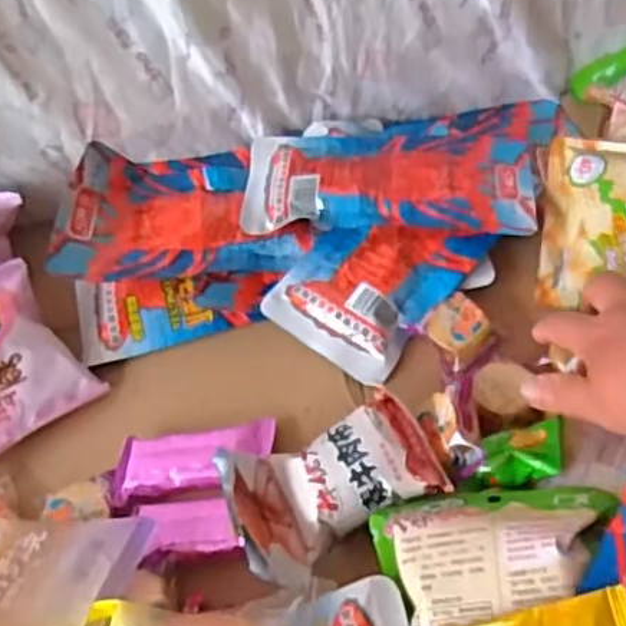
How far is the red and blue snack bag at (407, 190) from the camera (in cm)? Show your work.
Opposite edges: (245, 183), (538, 185)
Physical size ≈ 20.8 cm
Size in the image = √((538 - 245)² + (185 - 183)²) = 293 px
Focal length ≈ 820 px
Depth = focal length × physical size / size in the image = 820 × 20.8 / 293 = 58.2 cm
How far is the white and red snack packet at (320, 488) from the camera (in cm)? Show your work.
Opposite edges: (235, 529), (434, 447)
Physical size ≈ 11.9 cm
Size in the image = √((434 - 235)² + (529 - 447)²) = 215 px
Depth = focal length × physical size / size in the image = 820 × 11.9 / 215 = 45.4 cm
